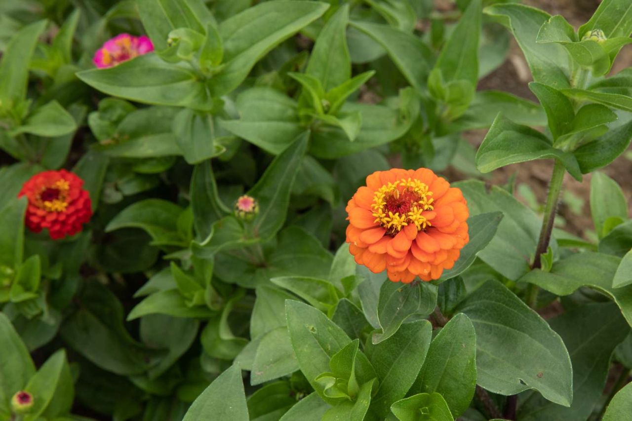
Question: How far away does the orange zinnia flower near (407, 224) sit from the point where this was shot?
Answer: 16.0 inches.

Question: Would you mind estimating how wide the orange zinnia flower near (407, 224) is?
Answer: 2.0 inches.

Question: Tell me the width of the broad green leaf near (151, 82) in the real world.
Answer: 1.1 inches.

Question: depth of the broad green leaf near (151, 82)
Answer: 20.9 inches.

